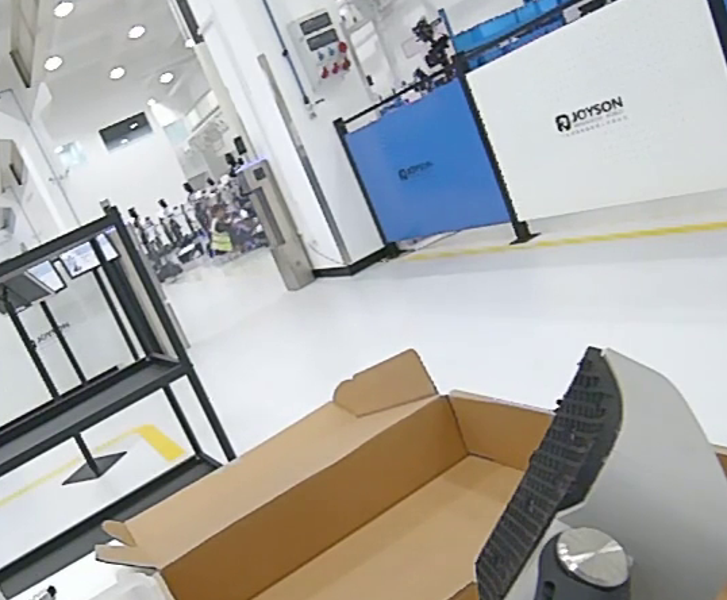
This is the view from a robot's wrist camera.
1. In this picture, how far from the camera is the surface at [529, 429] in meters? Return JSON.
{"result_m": 0.56}
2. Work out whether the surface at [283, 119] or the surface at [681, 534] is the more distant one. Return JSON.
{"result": "surface at [283, 119]"}
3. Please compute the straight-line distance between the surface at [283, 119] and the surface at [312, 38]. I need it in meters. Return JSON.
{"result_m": 0.47}
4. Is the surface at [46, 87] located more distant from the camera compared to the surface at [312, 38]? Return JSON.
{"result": true}
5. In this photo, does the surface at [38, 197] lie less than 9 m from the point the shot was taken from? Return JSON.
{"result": true}
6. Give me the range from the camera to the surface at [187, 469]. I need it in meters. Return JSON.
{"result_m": 1.58}
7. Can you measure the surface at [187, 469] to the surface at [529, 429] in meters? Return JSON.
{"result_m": 1.22}
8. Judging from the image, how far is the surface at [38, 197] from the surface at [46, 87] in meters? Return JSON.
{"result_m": 1.06}
